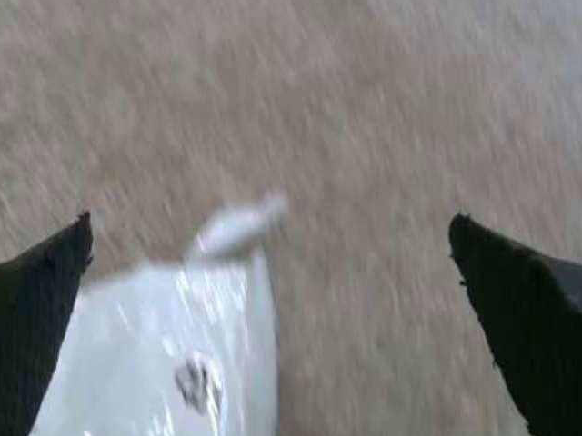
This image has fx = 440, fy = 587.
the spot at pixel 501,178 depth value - 0.232 m
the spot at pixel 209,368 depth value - 0.141 m
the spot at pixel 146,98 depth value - 0.204 m
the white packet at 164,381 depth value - 0.136 m
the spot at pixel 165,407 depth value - 0.133 m
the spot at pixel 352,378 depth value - 0.156 m
